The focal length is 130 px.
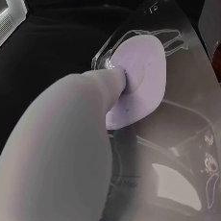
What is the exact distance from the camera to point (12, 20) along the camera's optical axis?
1007 millimetres

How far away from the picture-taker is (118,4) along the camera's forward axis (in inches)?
38.14

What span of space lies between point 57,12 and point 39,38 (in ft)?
1.095

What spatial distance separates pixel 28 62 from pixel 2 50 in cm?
48.4

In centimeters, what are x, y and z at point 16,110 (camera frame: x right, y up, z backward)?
(-57.0, -0.4, -66.0)

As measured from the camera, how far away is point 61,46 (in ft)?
2.921

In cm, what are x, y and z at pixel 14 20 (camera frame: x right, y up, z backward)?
(-103.8, 81.4, -104.4)

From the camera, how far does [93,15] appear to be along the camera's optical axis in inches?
40.01

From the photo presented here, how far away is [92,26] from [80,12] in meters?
0.218

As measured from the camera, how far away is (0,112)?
646 mm

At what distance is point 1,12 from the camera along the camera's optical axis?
0.850m

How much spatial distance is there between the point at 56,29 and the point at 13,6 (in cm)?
63.8

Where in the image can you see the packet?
(189, 159)

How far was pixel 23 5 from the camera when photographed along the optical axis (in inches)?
42.37

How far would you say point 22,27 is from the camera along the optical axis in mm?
1089
